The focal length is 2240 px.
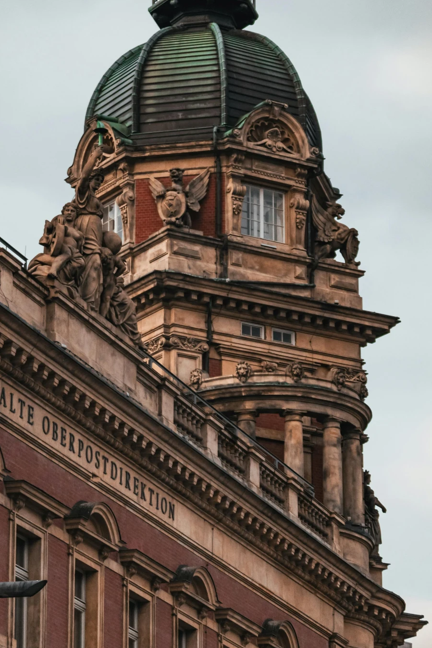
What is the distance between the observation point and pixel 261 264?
70.5 m

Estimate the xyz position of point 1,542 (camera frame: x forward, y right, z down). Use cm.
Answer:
(3945, -376, 383)

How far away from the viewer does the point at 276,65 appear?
7489cm

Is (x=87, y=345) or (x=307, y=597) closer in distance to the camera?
(x=87, y=345)

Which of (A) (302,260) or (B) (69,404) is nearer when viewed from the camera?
(B) (69,404)

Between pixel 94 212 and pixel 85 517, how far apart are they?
23.5ft

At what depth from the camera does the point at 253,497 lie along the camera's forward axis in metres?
50.9

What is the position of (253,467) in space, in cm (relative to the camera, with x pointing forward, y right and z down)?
(5270, 89, 337)

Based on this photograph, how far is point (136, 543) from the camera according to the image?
4513 cm

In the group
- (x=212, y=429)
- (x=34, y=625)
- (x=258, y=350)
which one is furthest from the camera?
(x=258, y=350)

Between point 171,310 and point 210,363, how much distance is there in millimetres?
2017

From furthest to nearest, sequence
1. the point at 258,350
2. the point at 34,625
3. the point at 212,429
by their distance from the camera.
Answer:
the point at 258,350 > the point at 212,429 > the point at 34,625

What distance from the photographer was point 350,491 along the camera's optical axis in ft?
216

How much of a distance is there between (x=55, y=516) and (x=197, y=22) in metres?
37.7

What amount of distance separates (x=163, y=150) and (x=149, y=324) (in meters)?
6.06

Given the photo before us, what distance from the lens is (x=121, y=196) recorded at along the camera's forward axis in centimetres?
7171

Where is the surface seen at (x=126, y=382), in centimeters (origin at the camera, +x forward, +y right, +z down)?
(4553, -181, 119)

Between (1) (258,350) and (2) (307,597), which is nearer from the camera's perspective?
(2) (307,597)

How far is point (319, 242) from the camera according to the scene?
7265 cm

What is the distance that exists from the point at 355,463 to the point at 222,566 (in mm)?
16841

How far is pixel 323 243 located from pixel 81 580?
102 feet

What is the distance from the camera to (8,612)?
3955cm

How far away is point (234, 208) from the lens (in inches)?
2785
